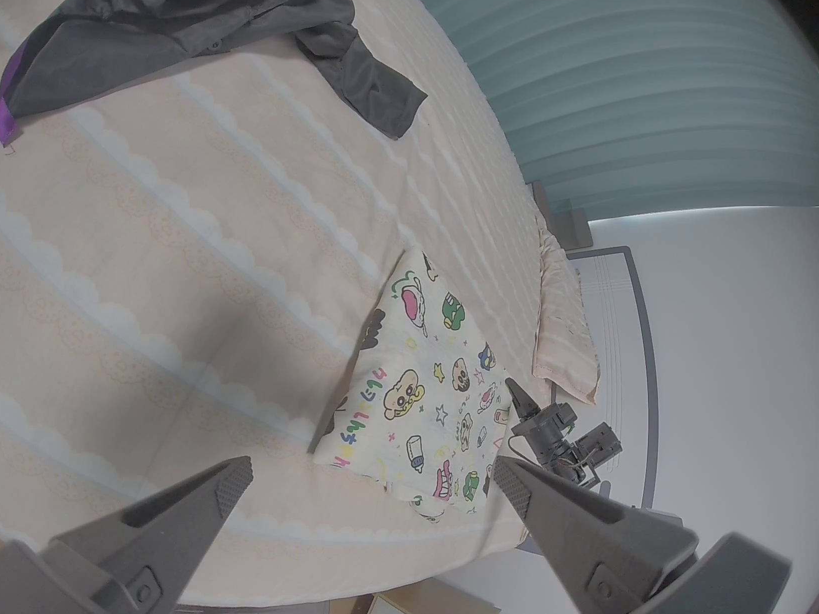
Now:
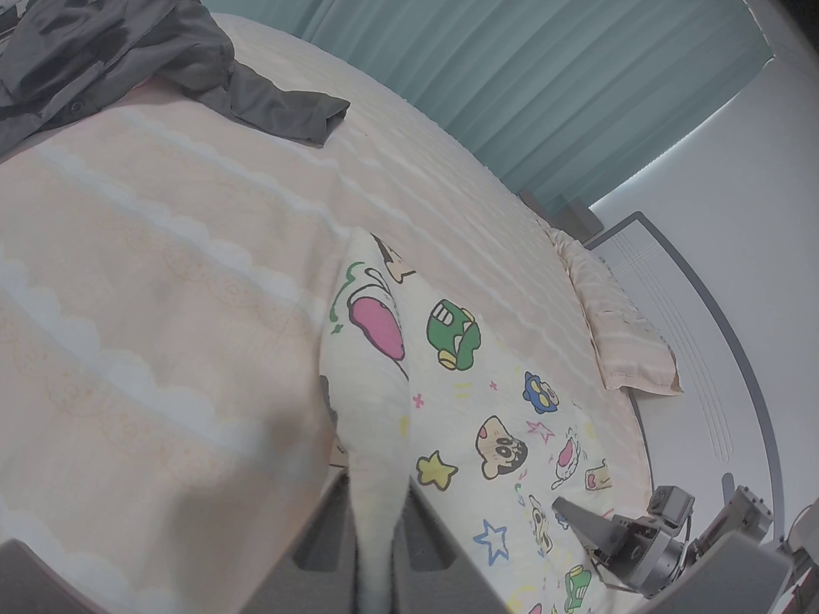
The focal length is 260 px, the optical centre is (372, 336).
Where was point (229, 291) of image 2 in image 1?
[346, 265]
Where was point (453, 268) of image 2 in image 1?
[455, 263]
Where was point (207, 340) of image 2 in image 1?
[336, 293]
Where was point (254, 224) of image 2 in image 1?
[358, 217]
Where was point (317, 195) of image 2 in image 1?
[391, 195]
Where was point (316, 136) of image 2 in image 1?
[399, 133]
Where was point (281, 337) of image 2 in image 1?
[367, 297]
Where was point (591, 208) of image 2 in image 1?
[590, 223]
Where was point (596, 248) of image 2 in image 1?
[576, 260]
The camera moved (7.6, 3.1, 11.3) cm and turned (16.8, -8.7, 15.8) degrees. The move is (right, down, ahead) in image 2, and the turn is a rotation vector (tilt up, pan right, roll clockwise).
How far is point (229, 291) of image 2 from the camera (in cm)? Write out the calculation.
In image 1: (346, 265)
Lens distortion: too large to triangulate
Depth ≈ 11.9 cm
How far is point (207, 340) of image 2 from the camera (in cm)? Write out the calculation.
In image 1: (336, 293)
Lens distortion: too large to triangulate
Depth ≈ 10.4 cm
